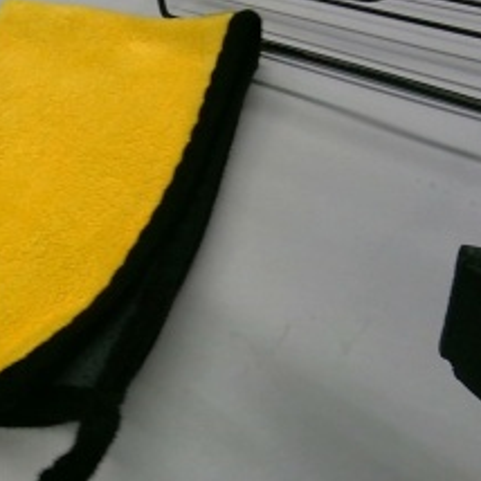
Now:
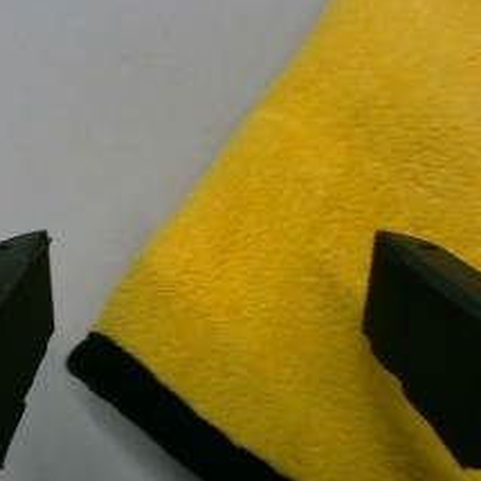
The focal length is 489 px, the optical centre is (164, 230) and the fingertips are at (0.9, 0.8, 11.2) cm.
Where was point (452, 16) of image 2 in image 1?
[24, 65]
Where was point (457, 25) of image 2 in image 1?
[25, 70]
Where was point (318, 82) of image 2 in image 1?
out of view
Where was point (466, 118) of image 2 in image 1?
[11, 121]
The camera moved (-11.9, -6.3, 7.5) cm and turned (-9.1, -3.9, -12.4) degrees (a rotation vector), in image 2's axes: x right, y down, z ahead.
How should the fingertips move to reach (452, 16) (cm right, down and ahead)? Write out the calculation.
Match in image 1: (24, 65)
Lens distortion: small
Without the rotation = (24, 65) rotated by (9.1, 3.9, 12.4) degrees = (100, -48)
Parallax in x = 100 − 452 = -352 px
Pixels from centre = 100 − 164 = -64 px
Depth = (focal length × move right − pixels from centre × move ahead) / parallax = (489 × (-11.9) − (-64) × 7.5) / (-352) = (-5819.1 − (-480)) / (-352) = -5339.1 / (-352) = 15.2 cm
Right of the camera ≈ 9.1 cm
Down from the camera ≈ -6.7 cm
Offset = (right, down, depth) − fingertips = (9.1, -6.7, 15.2) − (0.9, 0.8, 11.2) = (8.2, -7.5, 4.0) cm
Would the fingertips close on that exact spot? no
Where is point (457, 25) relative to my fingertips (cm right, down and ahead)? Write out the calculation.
Match in image 1: (25, 70)
Lens distortion: small
Without the rotation = (25, 70) rotated by (9.1, 3.9, 12.4) degrees = (100, -43)
Parallax in x = 100 − 457 = -357 px
Pixels from centre = 100 − 164 = -64 px
Depth = (focal length × move right − pixels from centre × move ahead) / parallax = (489 × (-11.9) − (-64) × 7.5) / (-357) = (-5819.1 − (-480)) / (-357) = -5339.1 / (-357) = 15.0 cm
Right of the camera = (x − centre x) × depth / focal length = (457 − 164) × 15.0 / 489 = 9.0 cm
Down from the camera = (y − centre y) × depth / focal length = (25 − 230) × 15.0 / 489 = -6.3 cm
Offset = (right, down, depth) − fingertips = (9.0, -6.3, 15.0) − (0.9, 0.8, 11.2) = (8.1, -7.1, 3.8) cm
Would the fingertips close on that exact spot? no
